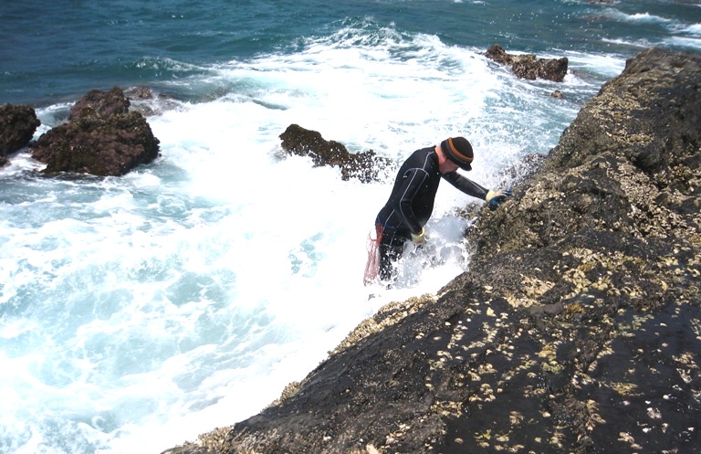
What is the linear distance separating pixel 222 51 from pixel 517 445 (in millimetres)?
21568

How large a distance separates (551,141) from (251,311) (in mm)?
8429

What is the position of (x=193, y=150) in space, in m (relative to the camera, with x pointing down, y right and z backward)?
(-1.71, -3.51, -12.02)

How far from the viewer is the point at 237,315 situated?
663 cm

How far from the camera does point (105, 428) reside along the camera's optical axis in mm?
5031

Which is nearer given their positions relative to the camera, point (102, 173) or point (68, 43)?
point (102, 173)

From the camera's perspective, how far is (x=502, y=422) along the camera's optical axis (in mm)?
2887

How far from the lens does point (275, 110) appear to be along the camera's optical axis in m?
14.9

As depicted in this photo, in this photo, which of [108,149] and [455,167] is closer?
[455,167]

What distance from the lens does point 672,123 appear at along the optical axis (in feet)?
18.0

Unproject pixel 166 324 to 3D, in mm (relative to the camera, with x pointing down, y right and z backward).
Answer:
(1162, -2187, -6414)

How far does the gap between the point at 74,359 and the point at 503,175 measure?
580cm

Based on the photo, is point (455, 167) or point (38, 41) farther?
point (38, 41)

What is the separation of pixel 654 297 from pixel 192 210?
736cm

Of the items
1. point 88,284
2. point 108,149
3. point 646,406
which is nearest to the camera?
point 646,406

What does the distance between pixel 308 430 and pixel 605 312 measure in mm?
2117

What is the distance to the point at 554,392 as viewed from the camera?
10.1ft

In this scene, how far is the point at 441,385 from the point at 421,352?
35cm

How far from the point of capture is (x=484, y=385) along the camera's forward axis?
3154mm

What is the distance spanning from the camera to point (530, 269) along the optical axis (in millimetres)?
4145

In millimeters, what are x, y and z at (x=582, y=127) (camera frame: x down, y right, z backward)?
(-1064, 2483, -5766)

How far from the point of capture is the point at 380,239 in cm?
639

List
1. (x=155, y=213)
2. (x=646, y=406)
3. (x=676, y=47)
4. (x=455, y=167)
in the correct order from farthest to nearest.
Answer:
(x=676, y=47), (x=155, y=213), (x=455, y=167), (x=646, y=406)
